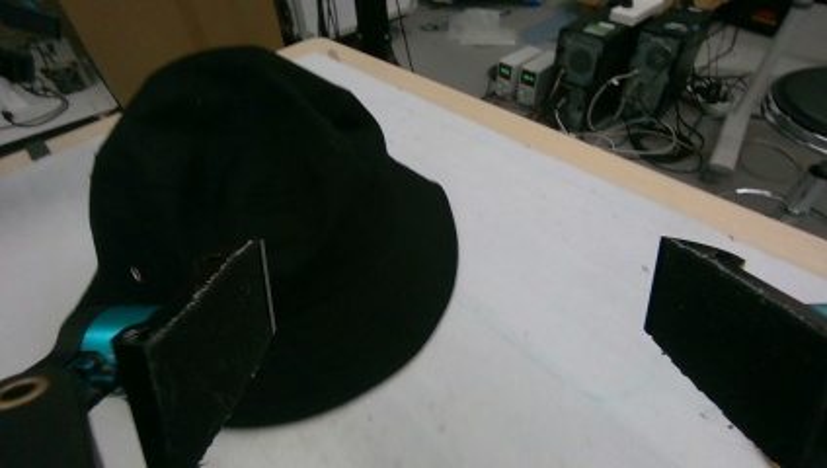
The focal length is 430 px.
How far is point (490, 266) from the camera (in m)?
0.34
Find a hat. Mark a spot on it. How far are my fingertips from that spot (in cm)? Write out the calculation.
Where the fingertips would meet: pixel (447, 258), depth ≈ 11.2 cm
Hat: pixel (242, 156), depth ≈ 24.8 cm
Forward = object depth - fingertip depth = 24.8 - 11.2 = 13.6 cm
Right of the fingertips ≈ -10.9 cm
Down from the fingertips ≈ -5.1 cm
Distance = sqrt(forward^2 + right^2 + down^2) = sqrt(13.6^2 + (-10.9)^2 + (-5.1)^2) = 18.2 cm
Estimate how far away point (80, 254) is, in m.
0.37
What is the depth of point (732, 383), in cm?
7.3
